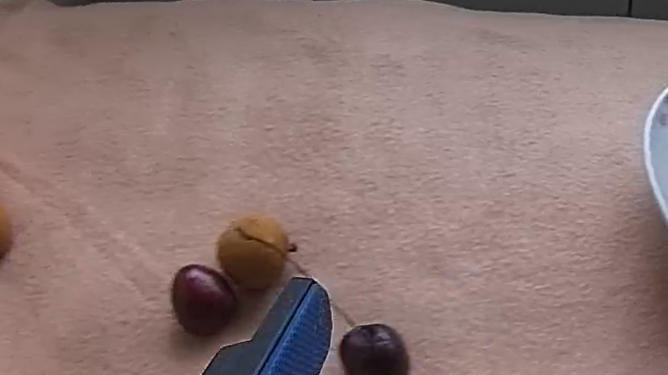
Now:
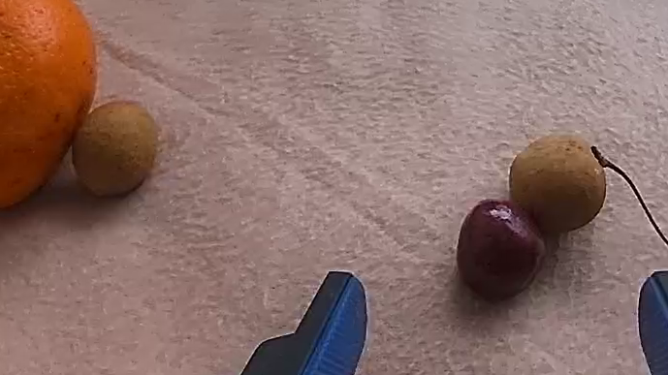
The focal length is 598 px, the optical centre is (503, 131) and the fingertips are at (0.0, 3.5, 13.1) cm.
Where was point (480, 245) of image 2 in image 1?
[184, 298]
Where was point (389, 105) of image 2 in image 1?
[160, 195]
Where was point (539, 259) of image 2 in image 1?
[223, 308]
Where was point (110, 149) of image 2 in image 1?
out of view
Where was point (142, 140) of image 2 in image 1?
out of view
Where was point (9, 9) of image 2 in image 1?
out of view
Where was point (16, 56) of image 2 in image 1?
out of view
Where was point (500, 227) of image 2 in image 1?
[191, 284]
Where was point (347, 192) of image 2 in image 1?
[118, 260]
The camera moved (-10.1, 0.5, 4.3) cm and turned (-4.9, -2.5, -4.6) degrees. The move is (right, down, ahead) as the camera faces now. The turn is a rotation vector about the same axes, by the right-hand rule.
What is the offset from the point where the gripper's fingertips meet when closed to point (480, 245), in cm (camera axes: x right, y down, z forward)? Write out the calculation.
Match in image 1: (184, 298)
Lens distortion: too large to triangulate
Depth by eye ≈ 14.2 cm
Right of the camera = (x − centre x) × depth ÷ focal length = (480 − 503) × 14.2 ÷ 598 = -0.5 cm
Down from the camera = (y − centre y) × depth ÷ focal length = (245 − 131) × 14.2 ÷ 598 = 2.7 cm
Offset = (right, down, depth) − fingertips = (-0.5, 2.7, 14.2) − (0.0, 3.5, 13.1) = (-0.5, -0.8, 1.1) cm
Would the fingertips close on that exact spot? maybe
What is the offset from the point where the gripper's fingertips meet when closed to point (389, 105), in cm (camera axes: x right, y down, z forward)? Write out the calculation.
Match in image 1: (160, 195)
Lens distortion: too large to triangulate
Depth by eye ≈ 18.7 cm
Right of the camera = (x − centre x) × depth ÷ focal length = (389 − 503) × 18.7 ÷ 598 = -3.6 cm
Down from the camera = (y − centre y) × depth ÷ focal length = (105 − 131) × 18.7 ÷ 598 = -0.8 cm
Offset = (right, down, depth) − fingertips = (-3.6, -0.8, 18.7) − (0.0, 3.5, 13.1) = (-3.6, -4.3, 5.6) cm
Would the fingertips close on that exact spot? no
